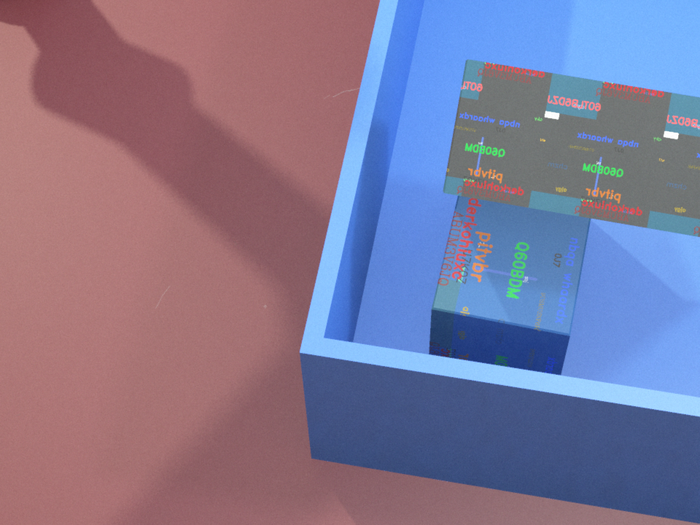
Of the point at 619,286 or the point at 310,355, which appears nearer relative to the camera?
the point at 310,355

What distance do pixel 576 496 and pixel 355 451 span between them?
11.2cm

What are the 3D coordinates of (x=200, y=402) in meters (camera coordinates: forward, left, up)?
(0.766, 0.078, -0.073)

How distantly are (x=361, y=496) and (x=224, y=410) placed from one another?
0.281 feet

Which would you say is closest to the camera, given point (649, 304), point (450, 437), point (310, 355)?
point (310, 355)

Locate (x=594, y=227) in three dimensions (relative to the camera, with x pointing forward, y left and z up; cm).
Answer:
(81.1, -13.5, 1.9)

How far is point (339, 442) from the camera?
724mm

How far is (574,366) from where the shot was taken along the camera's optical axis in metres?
0.769

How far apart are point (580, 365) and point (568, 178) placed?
0.147 meters

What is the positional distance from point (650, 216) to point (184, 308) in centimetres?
26.7

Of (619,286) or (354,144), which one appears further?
(619,286)

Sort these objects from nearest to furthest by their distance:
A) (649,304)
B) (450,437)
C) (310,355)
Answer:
(310,355), (450,437), (649,304)

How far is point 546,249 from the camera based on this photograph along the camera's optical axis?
0.712 metres

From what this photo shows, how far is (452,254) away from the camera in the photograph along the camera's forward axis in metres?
0.711

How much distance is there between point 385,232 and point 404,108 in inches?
3.36

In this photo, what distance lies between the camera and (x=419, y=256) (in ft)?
2.638

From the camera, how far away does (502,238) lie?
0.715 metres

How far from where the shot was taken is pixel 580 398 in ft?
2.074

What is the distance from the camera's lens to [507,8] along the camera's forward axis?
891 mm

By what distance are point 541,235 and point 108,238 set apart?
25.0 cm

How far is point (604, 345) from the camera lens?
774 mm

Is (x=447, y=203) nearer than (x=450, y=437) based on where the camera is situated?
No

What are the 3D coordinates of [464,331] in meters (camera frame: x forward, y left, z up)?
(0.709, -0.055, -0.033)
